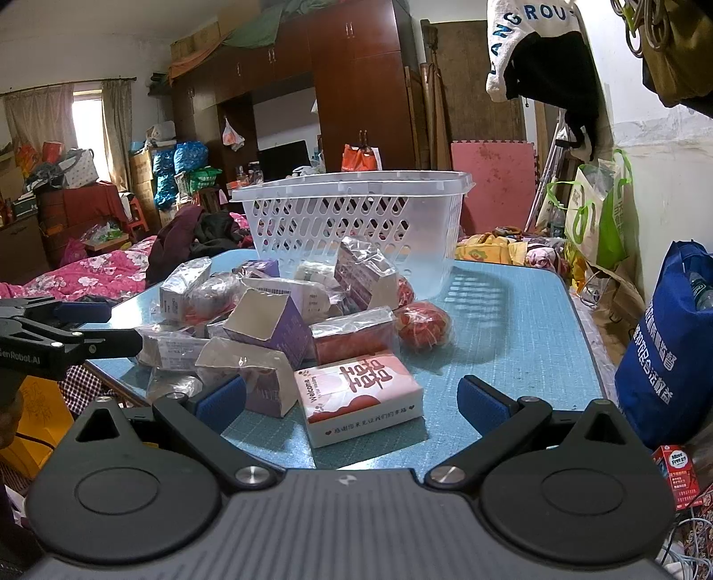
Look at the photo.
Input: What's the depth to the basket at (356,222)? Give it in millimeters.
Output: Roughly 336 mm
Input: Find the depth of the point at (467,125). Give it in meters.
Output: Roughly 2.486 m
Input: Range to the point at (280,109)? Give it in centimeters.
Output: Roughly 307.3 cm
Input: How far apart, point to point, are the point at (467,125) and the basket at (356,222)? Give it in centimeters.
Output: Roughly 276.6 cm
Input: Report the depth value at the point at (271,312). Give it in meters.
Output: Roughly 0.222 m
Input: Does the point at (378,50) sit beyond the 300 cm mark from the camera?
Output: No
